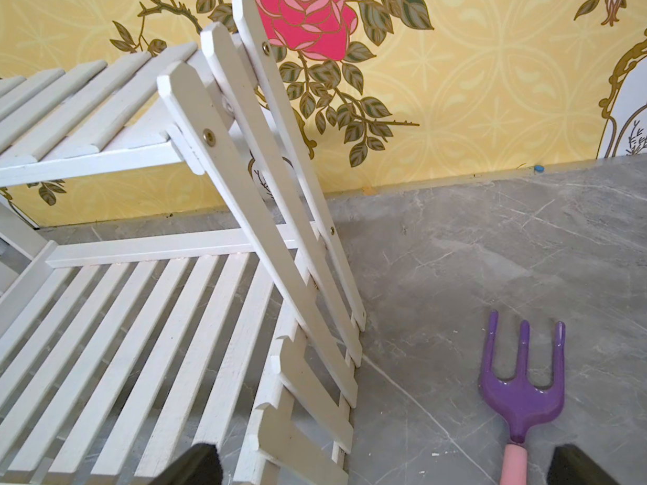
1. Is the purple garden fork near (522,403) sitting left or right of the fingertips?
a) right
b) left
a) right
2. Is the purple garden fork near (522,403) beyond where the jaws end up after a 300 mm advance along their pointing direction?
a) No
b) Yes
a) No
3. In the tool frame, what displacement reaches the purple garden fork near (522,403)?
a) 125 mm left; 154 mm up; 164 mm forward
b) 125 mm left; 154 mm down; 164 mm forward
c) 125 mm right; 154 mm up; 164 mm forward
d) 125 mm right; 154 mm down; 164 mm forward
d) 125 mm right; 154 mm down; 164 mm forward
